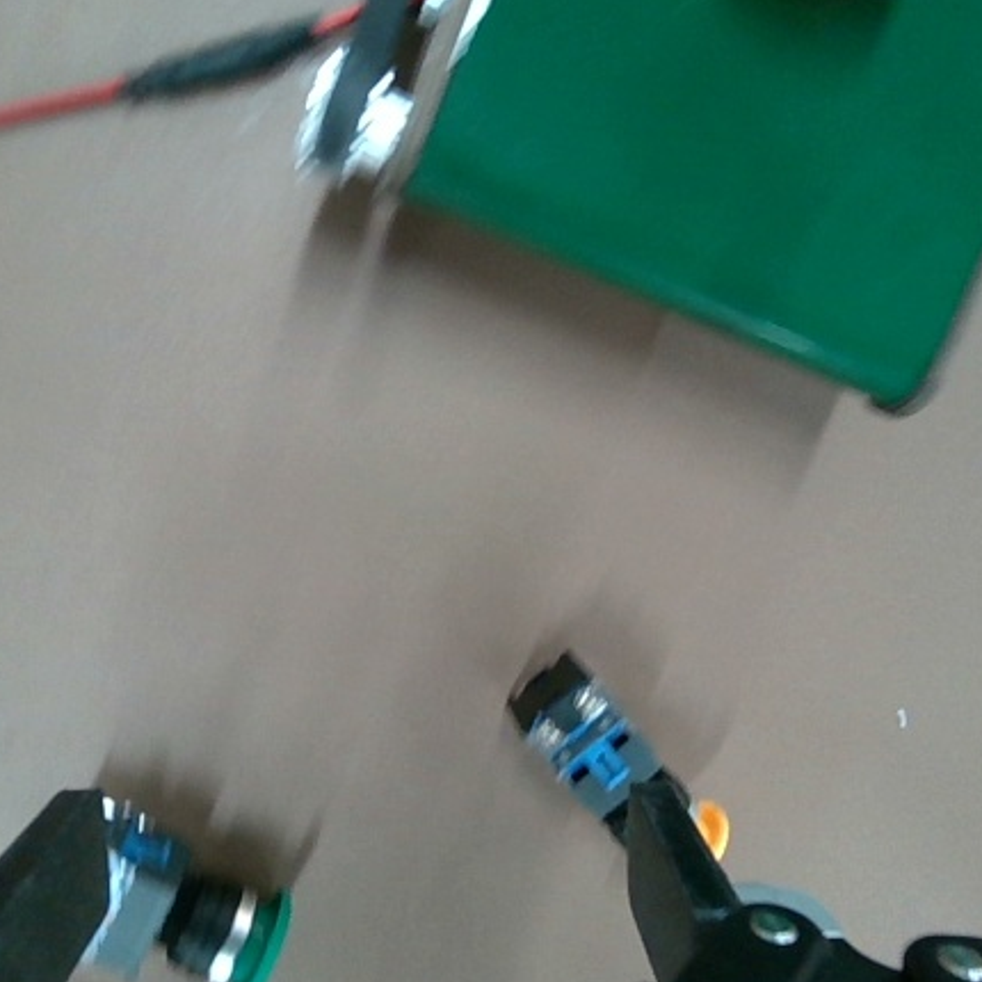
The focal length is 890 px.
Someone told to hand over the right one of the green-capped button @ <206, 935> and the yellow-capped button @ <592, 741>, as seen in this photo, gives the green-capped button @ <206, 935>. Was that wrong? yes
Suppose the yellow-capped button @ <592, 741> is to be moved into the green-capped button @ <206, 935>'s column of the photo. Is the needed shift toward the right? no
